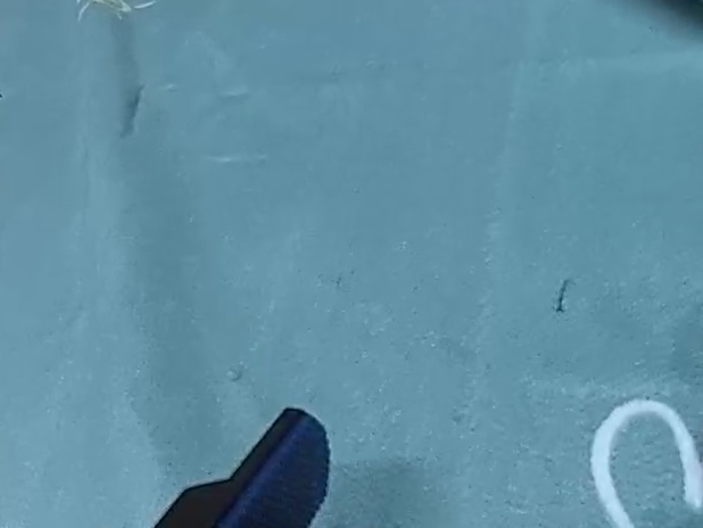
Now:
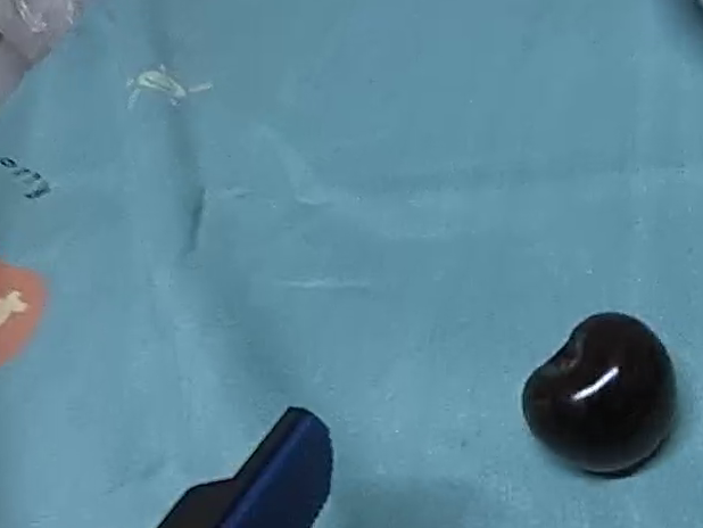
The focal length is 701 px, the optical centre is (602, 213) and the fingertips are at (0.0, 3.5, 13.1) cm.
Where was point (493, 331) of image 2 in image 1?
[376, 194]
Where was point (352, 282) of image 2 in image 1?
[262, 157]
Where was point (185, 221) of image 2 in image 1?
[123, 112]
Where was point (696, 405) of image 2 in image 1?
[544, 251]
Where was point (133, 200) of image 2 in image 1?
[76, 100]
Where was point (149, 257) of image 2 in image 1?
[87, 145]
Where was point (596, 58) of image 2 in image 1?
out of view
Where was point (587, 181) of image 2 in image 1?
[475, 75]
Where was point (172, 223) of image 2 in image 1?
[110, 115]
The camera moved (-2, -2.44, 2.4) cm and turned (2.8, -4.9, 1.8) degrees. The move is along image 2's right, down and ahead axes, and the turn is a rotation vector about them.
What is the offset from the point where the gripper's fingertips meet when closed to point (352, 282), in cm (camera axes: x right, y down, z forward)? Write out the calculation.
In image 1: (262, 157)
Lens distortion: too large to triangulate
Depth: about 18.7 cm
Right of the camera: about -7.0 cm
Down from the camera: about 1.9 cm
From the fingertips = (right, down, depth) - fingertips = (-7.0, 1.9, 18.7) - (0.0, 3.5, 13.1) = (-7.0, -1.6, 5.6) cm
Would closing now pinch that exact spot? no
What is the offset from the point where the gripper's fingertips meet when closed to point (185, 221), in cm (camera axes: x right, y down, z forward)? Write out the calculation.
In image 1: (123, 112)
Lens distortion: too large to triangulate
Depth: about 20.3 cm
Right of the camera: about -13.8 cm
Down from the camera: about 0.3 cm
From the fingertips = (right, down, depth) - fingertips = (-13.8, 0.3, 20.3) - (0.0, 3.5, 13.1) = (-13.8, -3.2, 7.2) cm
Would closing now pinch that exact spot? no
